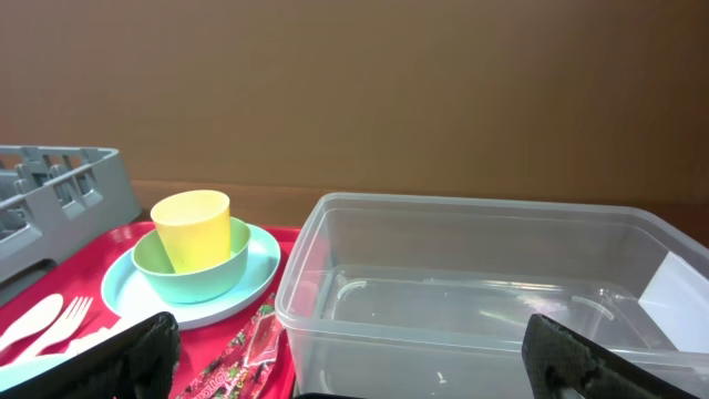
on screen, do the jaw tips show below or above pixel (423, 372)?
above

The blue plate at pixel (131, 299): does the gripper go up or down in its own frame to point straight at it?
down

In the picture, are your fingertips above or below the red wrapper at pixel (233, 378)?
above

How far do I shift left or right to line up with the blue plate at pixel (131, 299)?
0.224 m to the left

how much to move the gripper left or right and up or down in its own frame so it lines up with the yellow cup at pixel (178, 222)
0.175 m to the left, 0.100 m down

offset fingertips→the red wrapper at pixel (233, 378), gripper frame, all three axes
0.092 m to the left, 0.170 m down, 0.121 m forward

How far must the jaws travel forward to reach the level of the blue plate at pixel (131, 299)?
0.213 m

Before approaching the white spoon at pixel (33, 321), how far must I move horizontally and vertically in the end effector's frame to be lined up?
0.295 m to the left, 0.170 m down

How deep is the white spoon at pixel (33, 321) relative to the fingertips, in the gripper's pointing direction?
0.179 m

